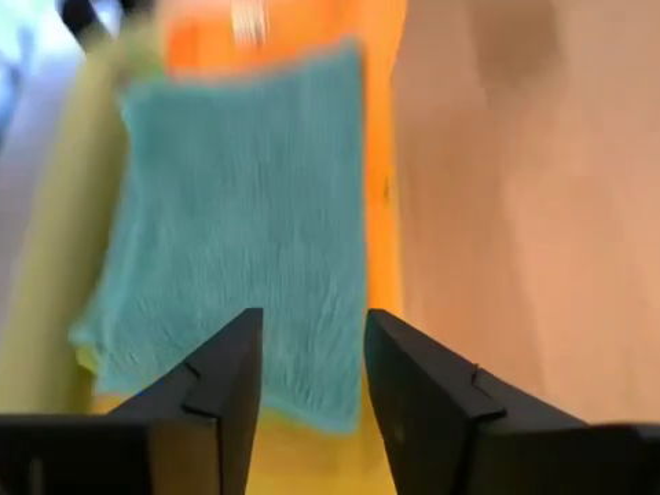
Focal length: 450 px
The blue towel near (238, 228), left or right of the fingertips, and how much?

Something like 29 mm left.

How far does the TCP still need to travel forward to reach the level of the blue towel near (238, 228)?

106 mm in the pointing direction.

